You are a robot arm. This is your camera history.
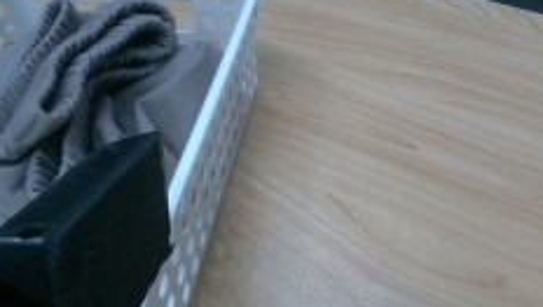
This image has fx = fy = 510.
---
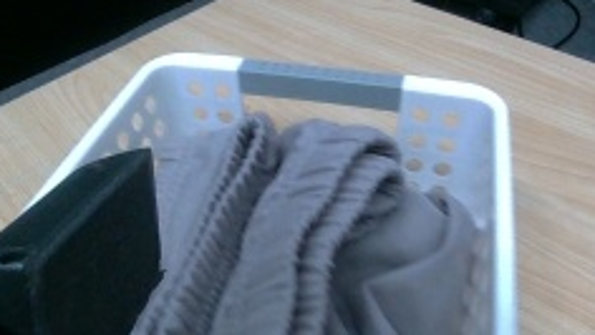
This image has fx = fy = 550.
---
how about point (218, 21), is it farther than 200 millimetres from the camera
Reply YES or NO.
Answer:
YES
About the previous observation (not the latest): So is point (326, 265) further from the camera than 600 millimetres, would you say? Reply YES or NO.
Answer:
NO
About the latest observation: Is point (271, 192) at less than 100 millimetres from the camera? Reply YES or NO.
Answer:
NO
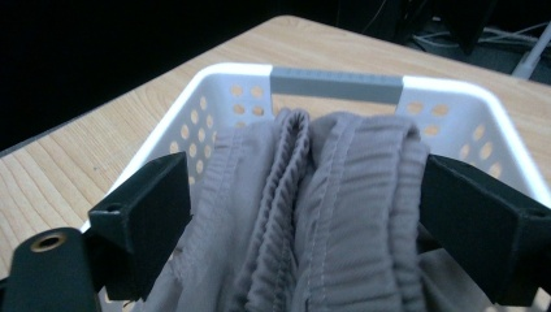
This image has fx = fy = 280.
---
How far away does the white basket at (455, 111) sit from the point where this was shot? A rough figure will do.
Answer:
about 162 millimetres
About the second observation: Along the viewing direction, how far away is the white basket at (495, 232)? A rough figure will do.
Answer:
about 184 millimetres
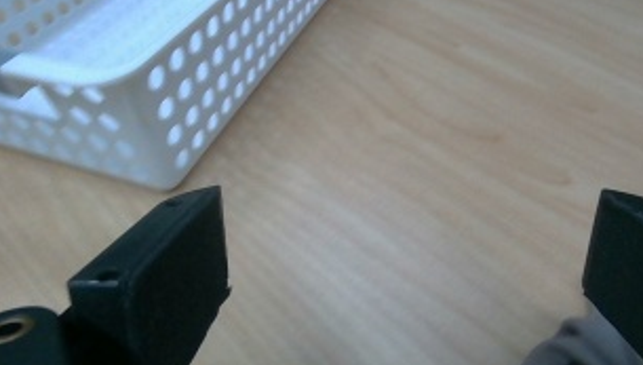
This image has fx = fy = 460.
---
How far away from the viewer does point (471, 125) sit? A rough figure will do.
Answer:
about 253 millimetres
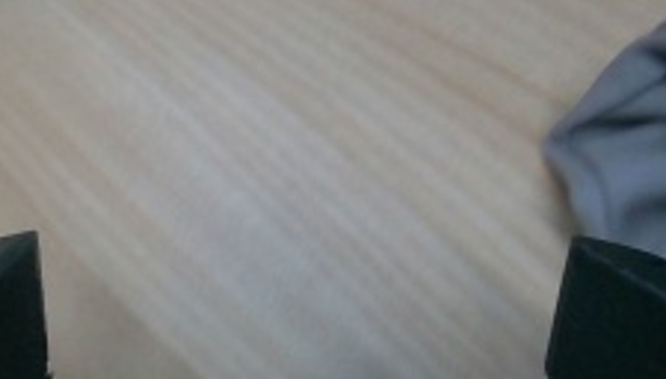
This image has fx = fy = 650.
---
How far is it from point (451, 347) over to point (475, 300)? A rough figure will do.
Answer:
about 13 millimetres
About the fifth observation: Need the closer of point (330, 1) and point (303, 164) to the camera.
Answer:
point (303, 164)
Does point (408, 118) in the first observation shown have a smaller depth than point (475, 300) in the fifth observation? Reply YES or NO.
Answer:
NO
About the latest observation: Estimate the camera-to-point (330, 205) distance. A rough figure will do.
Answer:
about 150 millimetres
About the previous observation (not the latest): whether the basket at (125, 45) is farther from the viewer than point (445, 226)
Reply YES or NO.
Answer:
YES
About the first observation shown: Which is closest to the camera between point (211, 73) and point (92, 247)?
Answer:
point (92, 247)
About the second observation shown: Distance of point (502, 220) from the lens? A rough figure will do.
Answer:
about 187 millimetres
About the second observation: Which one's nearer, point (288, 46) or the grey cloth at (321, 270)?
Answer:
the grey cloth at (321, 270)
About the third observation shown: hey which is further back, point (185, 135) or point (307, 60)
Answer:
point (307, 60)
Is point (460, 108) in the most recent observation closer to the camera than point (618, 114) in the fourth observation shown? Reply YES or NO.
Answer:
YES
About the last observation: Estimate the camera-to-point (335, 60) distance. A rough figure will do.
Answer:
about 180 millimetres
